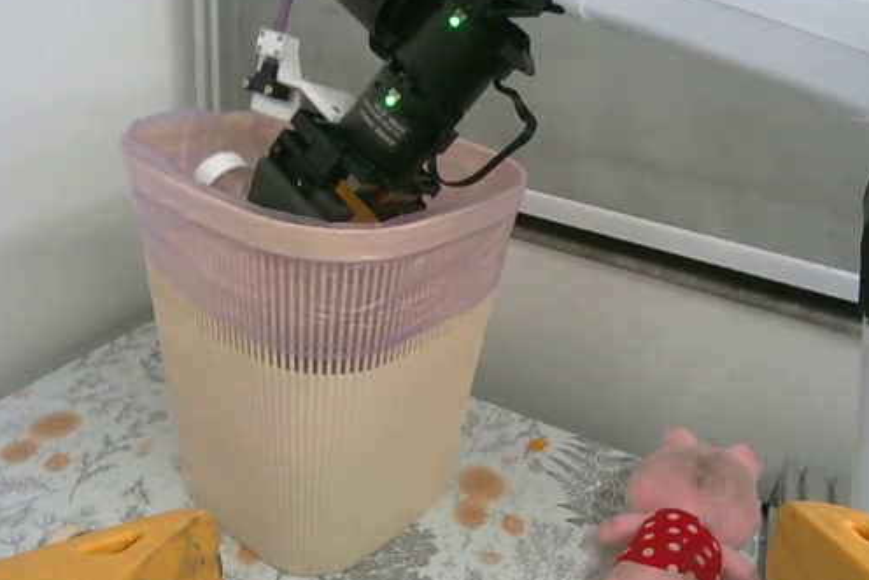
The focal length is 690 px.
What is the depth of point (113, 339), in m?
0.844
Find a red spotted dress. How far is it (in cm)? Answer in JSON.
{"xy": [680, 540], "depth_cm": 52.3}
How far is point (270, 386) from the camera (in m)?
0.441
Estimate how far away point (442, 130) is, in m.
0.408
